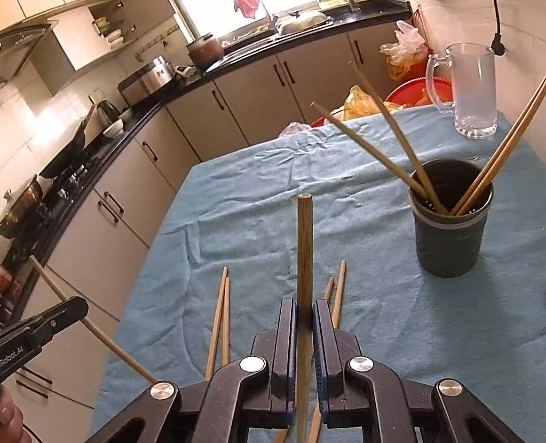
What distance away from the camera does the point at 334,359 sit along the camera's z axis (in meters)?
0.077

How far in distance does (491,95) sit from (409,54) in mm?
829

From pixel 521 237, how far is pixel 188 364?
0.435 metres

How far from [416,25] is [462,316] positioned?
4.416ft

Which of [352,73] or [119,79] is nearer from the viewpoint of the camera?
[352,73]

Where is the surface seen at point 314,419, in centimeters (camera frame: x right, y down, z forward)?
(3.4, 18.1, 21.6)

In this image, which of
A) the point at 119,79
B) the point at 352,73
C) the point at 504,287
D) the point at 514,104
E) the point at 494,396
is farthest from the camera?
the point at 119,79

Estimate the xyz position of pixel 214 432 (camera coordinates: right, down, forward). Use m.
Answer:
(-0.014, 0.046, 0.050)

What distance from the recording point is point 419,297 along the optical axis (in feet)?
0.867

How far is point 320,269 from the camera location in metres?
0.343

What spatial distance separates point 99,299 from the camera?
3.151 ft

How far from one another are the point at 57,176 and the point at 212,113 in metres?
0.936

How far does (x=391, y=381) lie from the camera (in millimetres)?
64

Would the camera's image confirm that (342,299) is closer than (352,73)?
Yes

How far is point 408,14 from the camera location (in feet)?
3.244

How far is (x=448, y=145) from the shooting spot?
15.47 inches

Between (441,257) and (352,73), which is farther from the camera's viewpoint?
(352,73)

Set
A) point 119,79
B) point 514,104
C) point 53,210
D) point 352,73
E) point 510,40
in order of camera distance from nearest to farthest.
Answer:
point 510,40
point 514,104
point 53,210
point 352,73
point 119,79

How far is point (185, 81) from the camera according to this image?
1630mm

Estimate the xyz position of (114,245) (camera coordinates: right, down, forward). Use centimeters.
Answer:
(-67.7, 9.7, 109.4)

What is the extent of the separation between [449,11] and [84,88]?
209.0 cm

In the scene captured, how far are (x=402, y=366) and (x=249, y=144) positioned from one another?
1.617m

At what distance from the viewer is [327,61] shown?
4.148 ft
